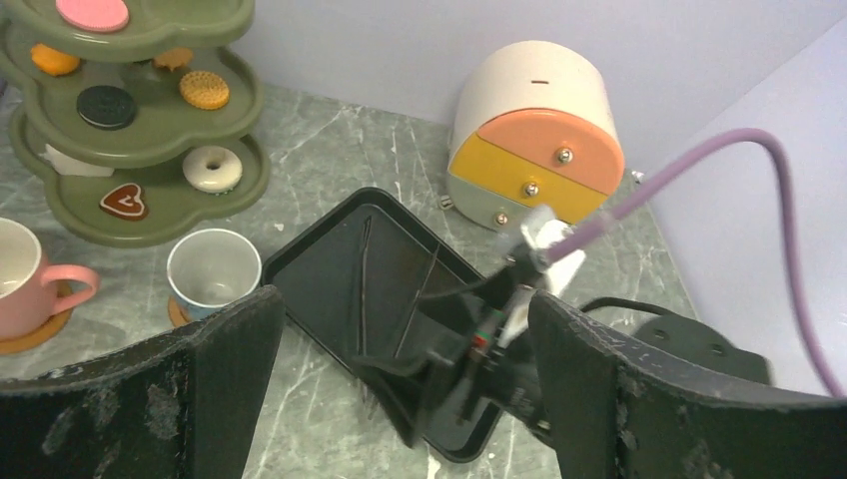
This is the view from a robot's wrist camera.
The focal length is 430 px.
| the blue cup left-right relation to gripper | Left. |
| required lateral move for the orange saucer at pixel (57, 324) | Left. |
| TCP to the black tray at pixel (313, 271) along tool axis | 9.5 inches. |
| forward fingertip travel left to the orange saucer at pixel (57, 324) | 4.6 inches. |
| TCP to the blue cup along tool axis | 7.5 inches. |
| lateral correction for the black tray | 5.4 inches left. |
